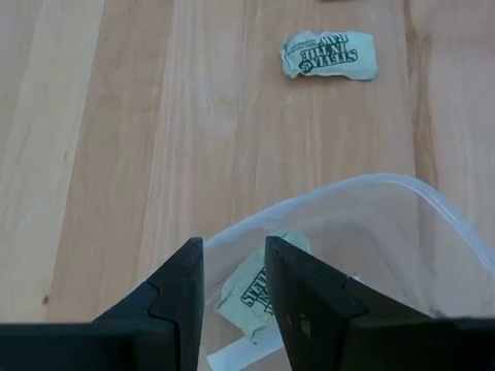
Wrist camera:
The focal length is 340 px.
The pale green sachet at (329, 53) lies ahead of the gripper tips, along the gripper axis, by 0.11 m.
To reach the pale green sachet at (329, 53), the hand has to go right.
